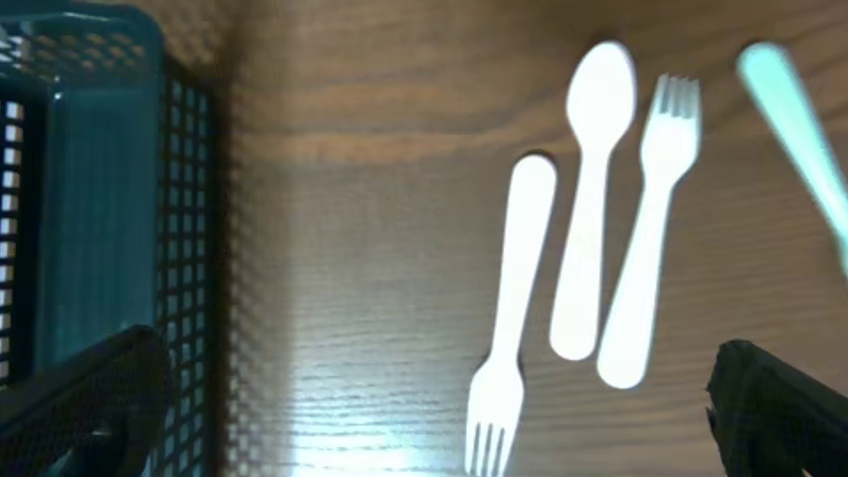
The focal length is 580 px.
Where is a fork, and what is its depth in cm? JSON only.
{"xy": [673, 132], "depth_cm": 29.4}
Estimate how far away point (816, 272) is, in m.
0.285
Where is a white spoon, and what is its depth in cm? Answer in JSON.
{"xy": [602, 91], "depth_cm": 29.8}
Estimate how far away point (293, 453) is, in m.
0.298
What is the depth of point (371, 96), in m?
0.313
